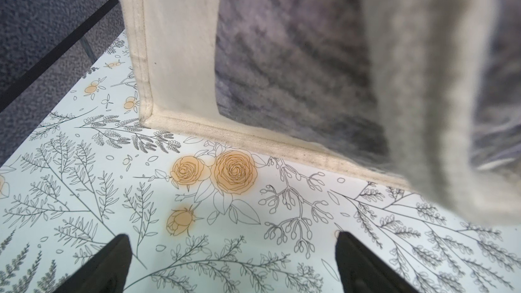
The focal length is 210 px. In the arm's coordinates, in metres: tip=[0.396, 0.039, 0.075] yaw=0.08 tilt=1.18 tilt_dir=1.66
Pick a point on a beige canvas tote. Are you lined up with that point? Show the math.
Beige canvas tote: pixel (180, 33)
Spot straight below the gripper: (232, 268)
Gap right in the image ≈ -0.031 m
Gap up in the image ≈ 0.103 m
Image right, in the arm's axes = (cos(yaw), sin(yaw)) = (cos(0.08), sin(0.08)) = (0.997, 0.080)
Image up, in the arm's axes = (-sin(yaw), cos(yaw)) = (-0.080, 0.997)
Move = gap right × image right + gap up × image up = -0.031 × (0.997, 0.080) + 0.103 × (-0.080, 0.997) = (-0.039, 0.100) m
Goal = tip + move = (0.396, 0.039) + (-0.039, 0.100) = (0.357, 0.139) m
Length of the move = √((-0.039)² + 0.100²) = 0.107 m
Lined up (within 0.02 m)? 0.107 ≥ 0.02, so no
